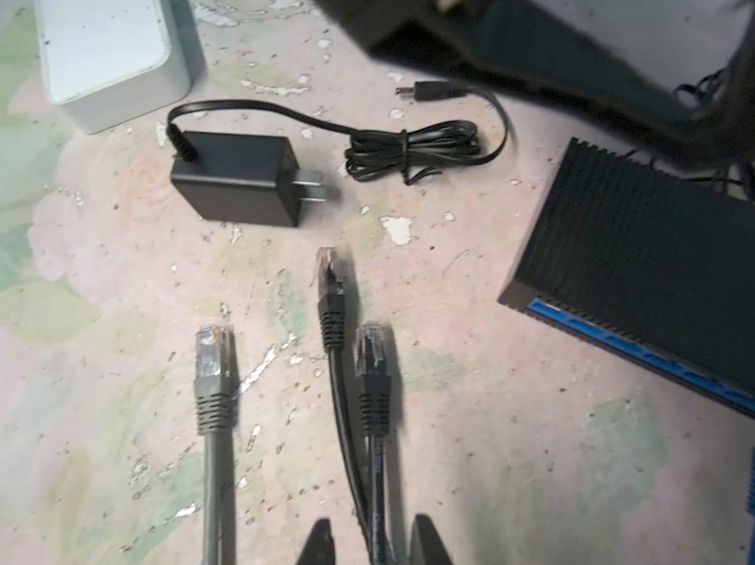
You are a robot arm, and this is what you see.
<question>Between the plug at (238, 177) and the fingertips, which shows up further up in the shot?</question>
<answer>the plug at (238, 177)</answer>
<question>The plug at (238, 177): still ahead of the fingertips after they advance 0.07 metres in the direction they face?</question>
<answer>yep</answer>
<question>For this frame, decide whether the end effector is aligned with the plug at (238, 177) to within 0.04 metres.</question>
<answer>nope</answer>
